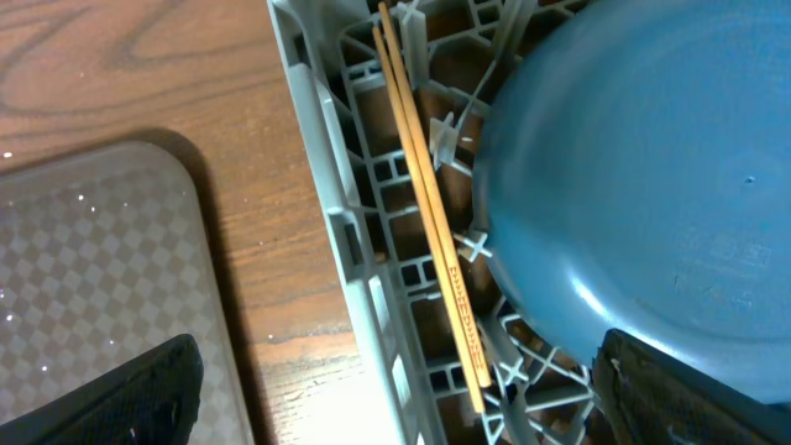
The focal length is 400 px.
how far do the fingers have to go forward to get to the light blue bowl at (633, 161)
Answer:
81mm
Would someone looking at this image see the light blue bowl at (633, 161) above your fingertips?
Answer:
yes
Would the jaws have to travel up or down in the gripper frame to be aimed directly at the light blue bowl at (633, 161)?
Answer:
up
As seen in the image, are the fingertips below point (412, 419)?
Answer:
no
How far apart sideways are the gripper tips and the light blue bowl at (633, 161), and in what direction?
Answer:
right by 94mm
